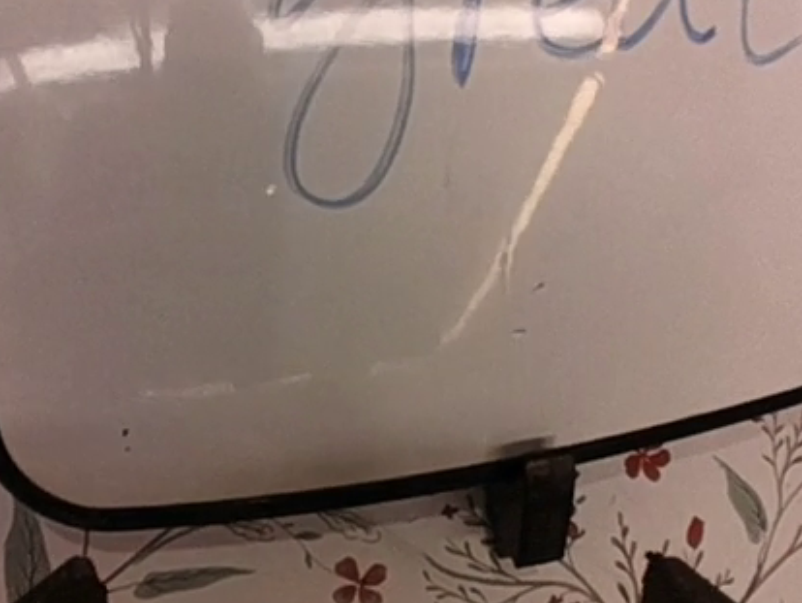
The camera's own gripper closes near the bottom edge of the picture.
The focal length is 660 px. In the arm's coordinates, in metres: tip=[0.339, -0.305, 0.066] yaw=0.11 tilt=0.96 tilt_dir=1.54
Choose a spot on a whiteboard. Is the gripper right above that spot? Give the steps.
Whiteboard: at (392, 144)
Spot straight below the gripper: (325, 600)
Error right in the picture ≈ 0.000 m
Error up in the picture ≈ 0.076 m
Picture right, in the arm's axes = (cos(yaw), sin(yaw)) = (cos(0.11), sin(0.11)) = (0.994, 0.110)
Picture up, in the arm's axes = (-sin(yaw), cos(yaw)) = (-0.110, 0.994)
Move = error right × picture right + error up × picture up = 0.000 × (0.994, 0.110) + 0.076 × (-0.110, 0.994) = (-0.008, 0.076) m
New position = tip + move = (0.339, -0.305) + (-0.008, 0.076) = (0.331, -0.229) m
Distance to move = √((-0.008)² + 0.076²) = 0.076 m
Lined up (within 0.02 m)? 0.076 ≥ 0.02, so no
